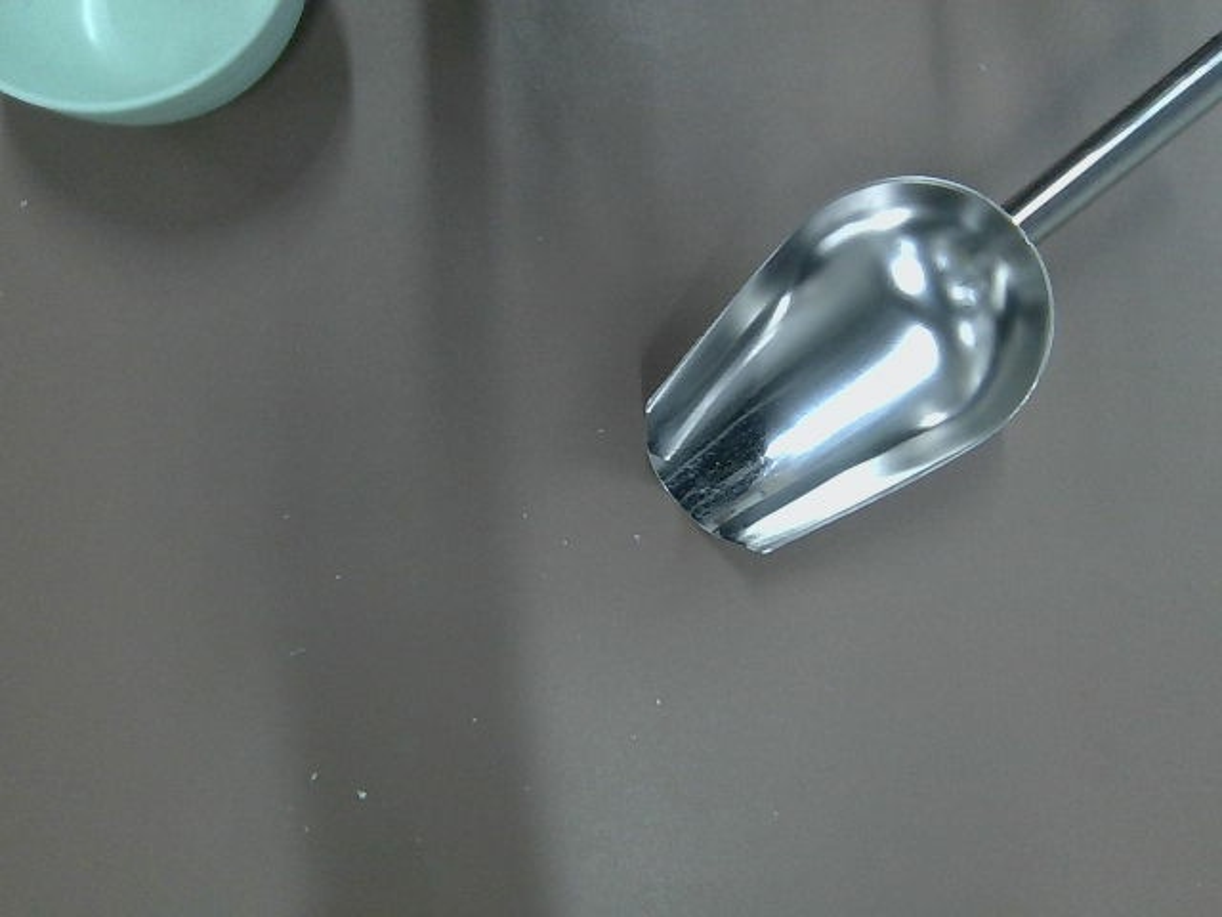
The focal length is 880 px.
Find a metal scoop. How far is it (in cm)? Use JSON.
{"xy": [888, 339], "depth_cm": 30.8}
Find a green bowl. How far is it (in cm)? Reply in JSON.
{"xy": [117, 62], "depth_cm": 33.0}
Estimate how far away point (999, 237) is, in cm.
29.8
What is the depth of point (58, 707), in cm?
33.5
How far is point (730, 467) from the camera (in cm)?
31.9
